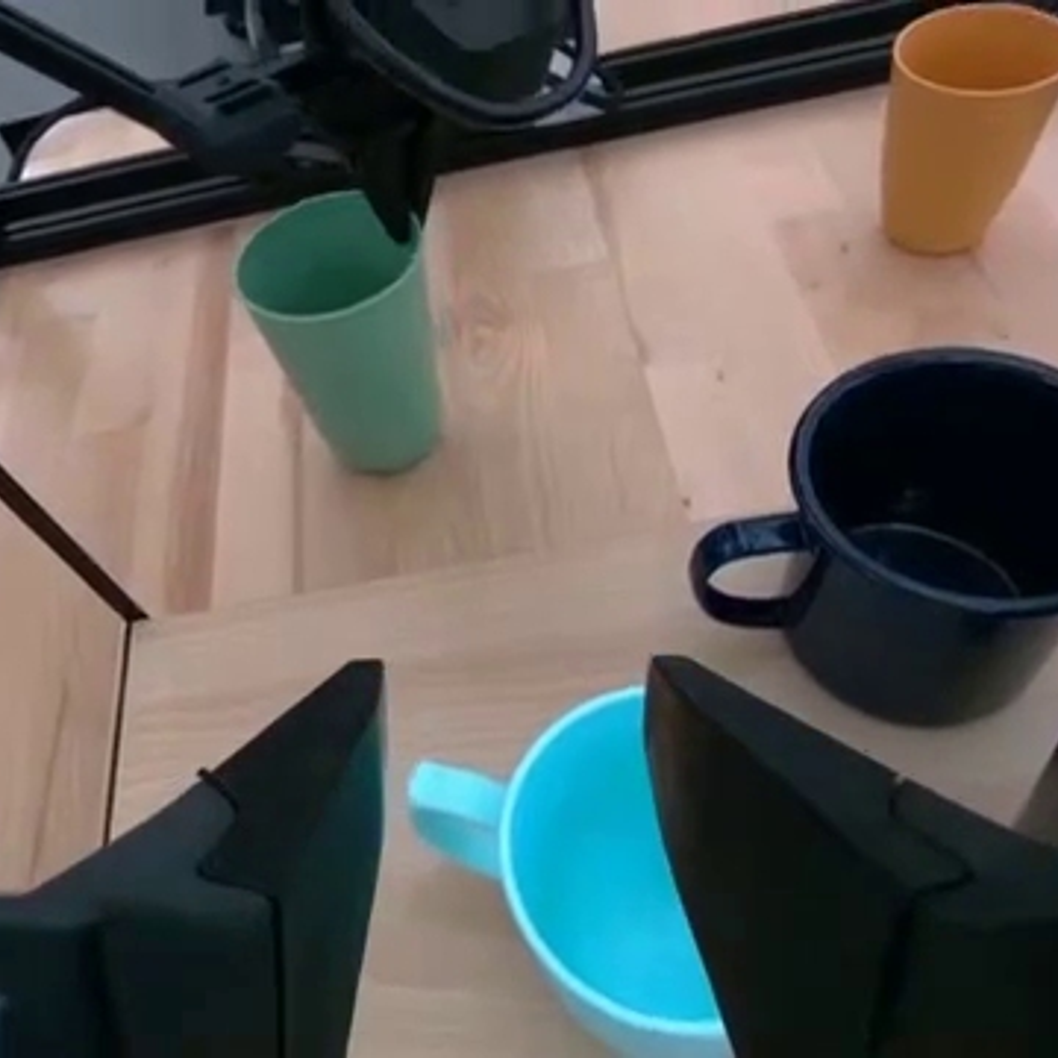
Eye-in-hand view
> If the only one of the cup and the blue mug @ (556, 833) left unmoved is the one nearest the lens, is the cup left unmoved?
(A) no (B) yes
A
> Facing the camera, which way do I nudge the cup so it gets nearer the blue mug @ (556, 833), my right or left?
(A) right (B) left
B
> Suppose a depth-based mist overlay is applied to the picture. Which of the cup or the blue mug @ (556, 833) would be hidden more by the mist?
(A) the blue mug (B) the cup
B
> Scanning the photo from the right edge inward, does the cup show up earlier than the blue mug @ (556, 833)?
(A) no (B) yes
A
> Between the dark mug @ (983, 515) and the image centre, which has the larger pixel x-coordinate, the centre or the object?
(A) the object (B) the centre
A
